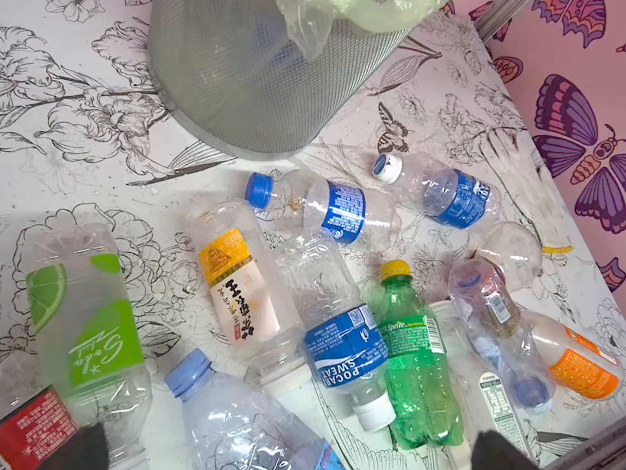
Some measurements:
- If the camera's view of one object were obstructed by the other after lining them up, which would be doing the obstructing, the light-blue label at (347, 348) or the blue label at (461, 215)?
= the light-blue label
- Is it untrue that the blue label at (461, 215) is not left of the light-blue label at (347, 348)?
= no
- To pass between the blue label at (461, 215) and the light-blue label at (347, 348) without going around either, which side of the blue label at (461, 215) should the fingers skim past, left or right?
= left
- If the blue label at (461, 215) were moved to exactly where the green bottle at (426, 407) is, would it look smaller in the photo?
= no
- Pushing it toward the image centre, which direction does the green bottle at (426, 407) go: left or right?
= left
